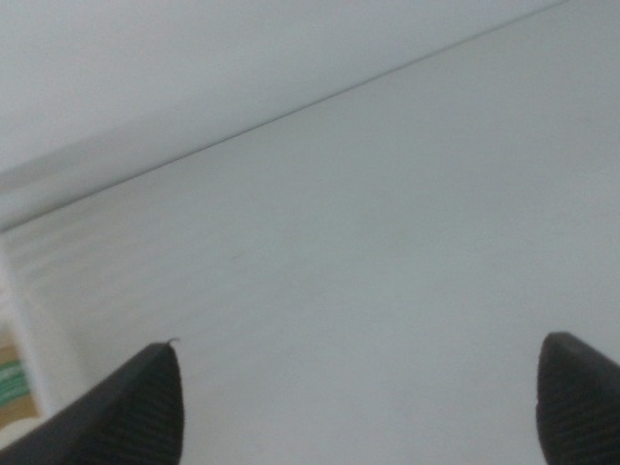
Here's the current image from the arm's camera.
depth of the spot at (x=125, y=146)
[A] 219.5 cm
[B] 49.9 cm
[C] 23.8 cm
[D] 104.7 cm
-> B
Say whether the spot at (x=226, y=389) sits closer to the lens than the spot at (x=572, y=390) does.
[A] No
[B] Yes
-> A
What is the depth value of the spot at (x=543, y=269)?
[A] 88.0 cm
[B] 170.4 cm
[C] 45.4 cm
[D] 23.4 cm
-> C
How far back from the lens is the spot at (x=557, y=314)?
[A] 82.7 cm
[B] 43.6 cm
-> B
Find the distance between the spot at (x=266, y=233) and the camera.
[A] 27.6 cm
[B] 15.5 cm
[C] 49.1 cm
-> C
what is distance of the spot at (x=376, y=317) to the camera
[A] 21.2 cm
[B] 44.8 cm
[C] 4.7 cm
[D] 10.0 cm
-> B
